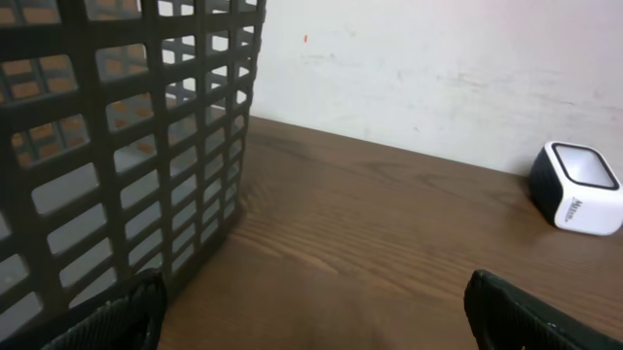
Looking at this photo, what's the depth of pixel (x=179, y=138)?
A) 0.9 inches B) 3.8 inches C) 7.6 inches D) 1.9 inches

C)

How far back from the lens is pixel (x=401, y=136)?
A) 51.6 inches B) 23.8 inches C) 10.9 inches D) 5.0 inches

B)

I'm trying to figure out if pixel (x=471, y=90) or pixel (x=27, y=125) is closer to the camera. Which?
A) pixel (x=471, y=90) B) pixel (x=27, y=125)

B)

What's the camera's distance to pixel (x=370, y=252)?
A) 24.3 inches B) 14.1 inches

B)

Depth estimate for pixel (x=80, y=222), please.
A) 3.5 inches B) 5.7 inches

B)

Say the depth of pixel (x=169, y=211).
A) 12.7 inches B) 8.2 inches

B)

